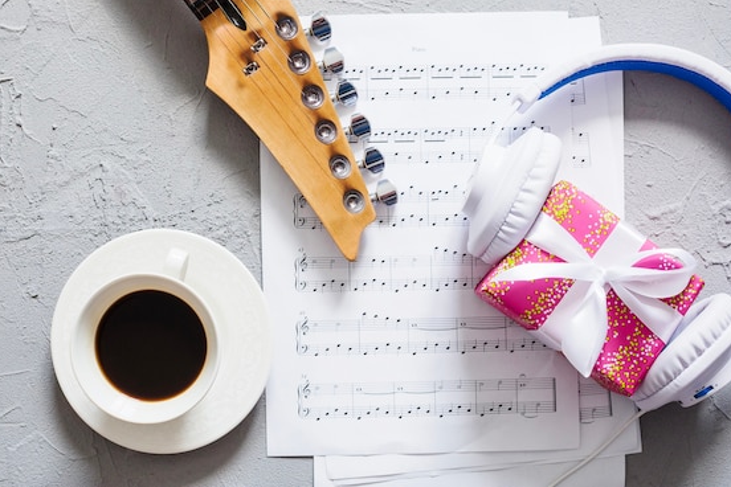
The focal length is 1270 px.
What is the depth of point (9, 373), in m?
0.841
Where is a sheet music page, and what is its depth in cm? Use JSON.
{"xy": [416, 256], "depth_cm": 84.9}
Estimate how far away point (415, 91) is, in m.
0.853
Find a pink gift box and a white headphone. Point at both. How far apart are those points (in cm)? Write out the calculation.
Pink gift box: at (558, 290), depth ≈ 80.0 cm
White headphone: at (706, 319), depth ≈ 79.0 cm
Gap in the image plane ≈ 9.3 cm
Depth gap = 80.0 - 79.0 = 1.0 cm
Total distance = √(gap in the image plane² + depth gap²) = √(9.3² + 1.0²) = 9.4 cm
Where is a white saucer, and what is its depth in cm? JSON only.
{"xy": [228, 311], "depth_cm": 82.3}
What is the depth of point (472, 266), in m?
0.849
